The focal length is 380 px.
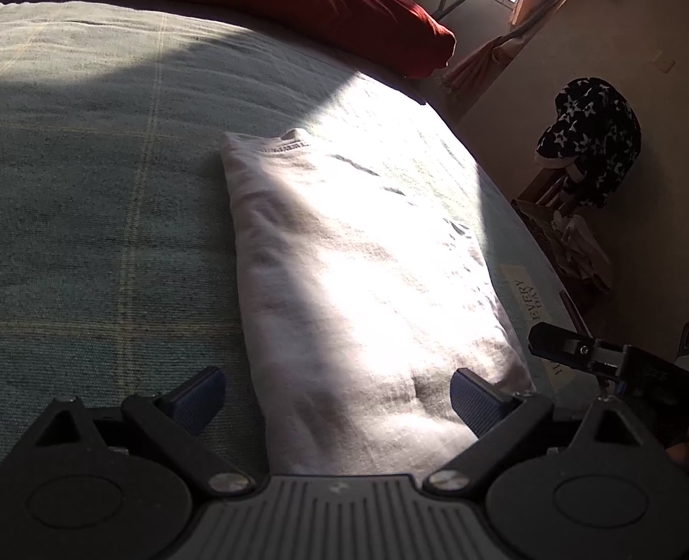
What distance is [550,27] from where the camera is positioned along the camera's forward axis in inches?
51.10

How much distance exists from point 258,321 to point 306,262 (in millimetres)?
50

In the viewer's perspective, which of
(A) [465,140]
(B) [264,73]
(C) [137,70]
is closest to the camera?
(C) [137,70]

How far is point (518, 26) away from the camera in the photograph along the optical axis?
1.415m

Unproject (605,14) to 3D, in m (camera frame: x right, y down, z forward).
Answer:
(1.172, -1.186, 1.056)

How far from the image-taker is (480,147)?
5.420 feet

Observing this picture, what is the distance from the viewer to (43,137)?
0.594ft

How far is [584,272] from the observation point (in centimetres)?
97.3

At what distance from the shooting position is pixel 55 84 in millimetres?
214

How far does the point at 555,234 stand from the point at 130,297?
1.164 metres

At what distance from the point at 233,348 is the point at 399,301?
10.9cm

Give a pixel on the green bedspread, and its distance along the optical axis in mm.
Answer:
(66, 205), 167 mm

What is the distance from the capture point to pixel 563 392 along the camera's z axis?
343 mm

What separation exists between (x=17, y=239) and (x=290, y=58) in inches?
18.87

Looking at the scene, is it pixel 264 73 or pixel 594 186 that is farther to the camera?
pixel 594 186

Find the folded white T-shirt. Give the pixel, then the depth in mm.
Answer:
(358, 286), 223 mm

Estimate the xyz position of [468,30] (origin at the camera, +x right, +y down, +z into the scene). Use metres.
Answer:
(0.722, -1.442, 1.750)

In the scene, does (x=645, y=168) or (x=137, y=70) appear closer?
(x=137, y=70)

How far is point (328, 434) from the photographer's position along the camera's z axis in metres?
0.161
